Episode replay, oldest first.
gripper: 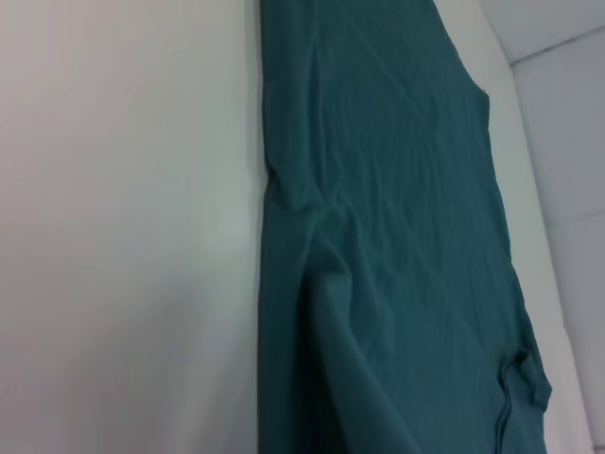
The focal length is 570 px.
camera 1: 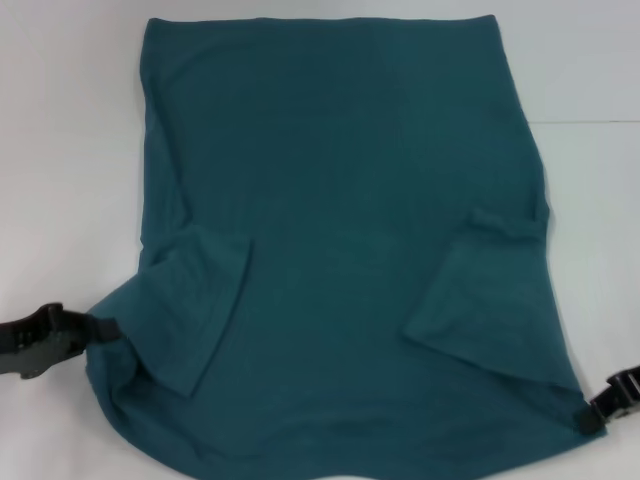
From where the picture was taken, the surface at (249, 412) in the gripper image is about 8.5 inches away.
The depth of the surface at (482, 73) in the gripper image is 34.5 inches.
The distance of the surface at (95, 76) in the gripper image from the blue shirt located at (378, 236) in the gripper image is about 7.9 inches.
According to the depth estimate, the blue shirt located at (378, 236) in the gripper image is 13.7 inches from the camera.
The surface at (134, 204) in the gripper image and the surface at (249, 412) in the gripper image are 3.5 inches apart.
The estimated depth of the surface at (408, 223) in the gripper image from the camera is 16.1 inches.
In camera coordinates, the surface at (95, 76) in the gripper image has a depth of 7.8 inches.
